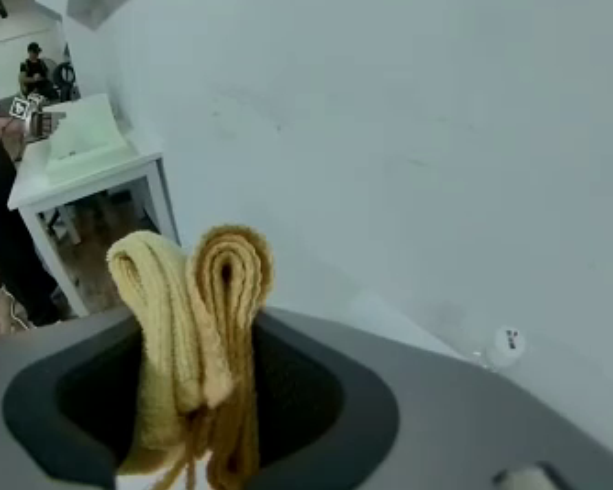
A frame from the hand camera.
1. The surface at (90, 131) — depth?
36.8 inches.
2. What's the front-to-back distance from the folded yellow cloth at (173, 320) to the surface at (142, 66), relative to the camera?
24.2 inches.
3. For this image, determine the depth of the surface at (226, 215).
26.5 inches.
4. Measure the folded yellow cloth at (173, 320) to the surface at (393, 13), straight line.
11.6 inches.
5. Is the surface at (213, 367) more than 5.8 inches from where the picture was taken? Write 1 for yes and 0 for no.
0
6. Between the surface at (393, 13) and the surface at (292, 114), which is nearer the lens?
The surface at (393, 13).
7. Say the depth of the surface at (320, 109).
12.9 inches.
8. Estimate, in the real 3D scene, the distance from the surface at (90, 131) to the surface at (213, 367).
54.4 inches.
